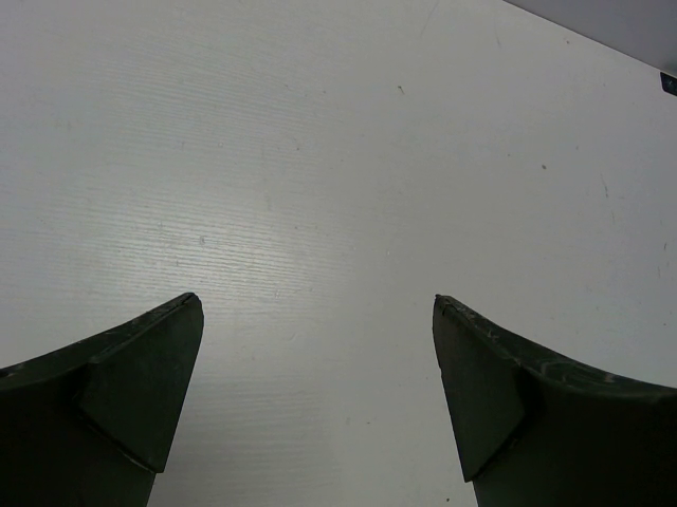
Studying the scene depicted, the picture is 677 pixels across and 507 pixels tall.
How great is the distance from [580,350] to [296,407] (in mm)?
337

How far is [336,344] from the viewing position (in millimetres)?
353

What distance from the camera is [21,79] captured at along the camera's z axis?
295 millimetres

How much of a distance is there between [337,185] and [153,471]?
301 mm

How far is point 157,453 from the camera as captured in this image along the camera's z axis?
11.2cm

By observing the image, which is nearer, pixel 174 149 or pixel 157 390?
pixel 157 390

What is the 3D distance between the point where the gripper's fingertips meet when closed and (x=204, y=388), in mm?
197

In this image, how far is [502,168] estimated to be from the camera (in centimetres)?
46.6

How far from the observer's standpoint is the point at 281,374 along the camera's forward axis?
0.33m

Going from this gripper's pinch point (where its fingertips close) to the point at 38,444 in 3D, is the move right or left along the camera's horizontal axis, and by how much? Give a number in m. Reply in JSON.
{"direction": "left", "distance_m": 0.043}

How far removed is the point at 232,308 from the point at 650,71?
0.72 metres

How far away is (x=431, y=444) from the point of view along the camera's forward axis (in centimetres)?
37.0

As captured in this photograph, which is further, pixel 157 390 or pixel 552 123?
pixel 552 123

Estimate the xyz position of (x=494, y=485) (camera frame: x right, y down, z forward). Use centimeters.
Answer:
(3.7, 5.1, 9.2)

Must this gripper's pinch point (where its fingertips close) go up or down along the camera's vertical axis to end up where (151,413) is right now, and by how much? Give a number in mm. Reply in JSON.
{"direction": "down", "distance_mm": 25}

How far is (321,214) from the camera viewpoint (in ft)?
1.21

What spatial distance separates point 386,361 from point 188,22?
340 millimetres

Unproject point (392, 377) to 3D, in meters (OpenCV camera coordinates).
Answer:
(0.055, 0.106, 0.367)

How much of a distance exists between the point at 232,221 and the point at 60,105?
14.9 centimetres

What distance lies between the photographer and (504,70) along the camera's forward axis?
49.6cm

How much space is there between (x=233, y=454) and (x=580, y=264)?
0.43 m

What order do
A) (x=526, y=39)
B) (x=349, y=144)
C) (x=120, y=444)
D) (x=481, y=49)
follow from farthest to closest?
(x=526, y=39) > (x=481, y=49) > (x=349, y=144) > (x=120, y=444)

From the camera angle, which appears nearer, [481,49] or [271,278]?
[271,278]

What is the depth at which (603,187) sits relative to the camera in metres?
0.53

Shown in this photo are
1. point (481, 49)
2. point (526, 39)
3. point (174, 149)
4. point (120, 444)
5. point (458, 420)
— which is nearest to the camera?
point (120, 444)

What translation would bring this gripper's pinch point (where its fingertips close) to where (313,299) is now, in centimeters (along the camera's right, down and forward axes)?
(-0.9, 1.9, 20.2)

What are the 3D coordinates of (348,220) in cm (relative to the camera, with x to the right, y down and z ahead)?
(1.6, -3.4, 37.8)
